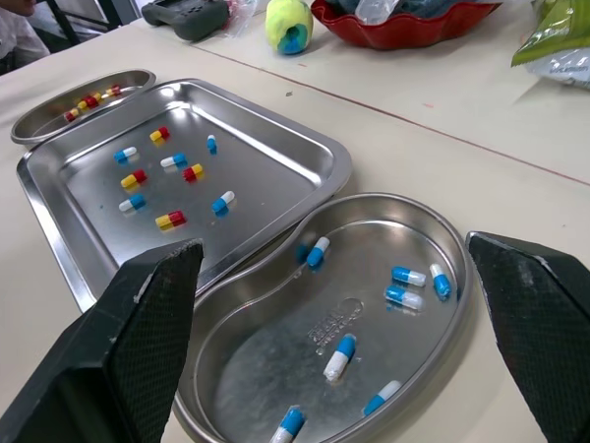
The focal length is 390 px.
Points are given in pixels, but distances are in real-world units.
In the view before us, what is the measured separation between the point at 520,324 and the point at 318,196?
19.0cm

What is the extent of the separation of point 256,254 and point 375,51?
338mm

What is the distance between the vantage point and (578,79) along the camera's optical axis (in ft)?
1.006

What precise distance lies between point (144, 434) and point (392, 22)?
432 millimetres

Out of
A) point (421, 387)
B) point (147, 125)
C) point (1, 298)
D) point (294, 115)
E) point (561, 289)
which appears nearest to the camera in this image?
point (561, 289)

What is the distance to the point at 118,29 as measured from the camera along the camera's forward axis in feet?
2.529

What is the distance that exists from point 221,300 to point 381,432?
0.109 meters

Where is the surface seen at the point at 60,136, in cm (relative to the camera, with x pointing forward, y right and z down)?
(40.8, -25.0, -9.1)

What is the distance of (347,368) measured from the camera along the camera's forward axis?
194mm

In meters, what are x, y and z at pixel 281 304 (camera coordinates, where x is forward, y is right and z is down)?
(0.228, -0.008, 0.049)

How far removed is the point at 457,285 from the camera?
208 mm

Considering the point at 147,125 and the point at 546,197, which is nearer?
the point at 546,197

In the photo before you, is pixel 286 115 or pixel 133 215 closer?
pixel 133 215

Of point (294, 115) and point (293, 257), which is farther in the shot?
point (294, 115)

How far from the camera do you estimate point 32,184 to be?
34.7 centimetres

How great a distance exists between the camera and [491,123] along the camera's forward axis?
1.029 ft

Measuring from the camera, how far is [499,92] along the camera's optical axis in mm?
345

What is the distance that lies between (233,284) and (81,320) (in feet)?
0.529

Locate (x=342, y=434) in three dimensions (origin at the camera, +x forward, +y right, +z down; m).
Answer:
(0.158, 0.020, 0.089)

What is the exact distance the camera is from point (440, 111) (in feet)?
1.118

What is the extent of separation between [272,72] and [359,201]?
284 millimetres

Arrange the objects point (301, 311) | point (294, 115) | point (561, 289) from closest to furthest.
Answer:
point (561, 289) → point (301, 311) → point (294, 115)

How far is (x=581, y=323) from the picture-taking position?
60mm
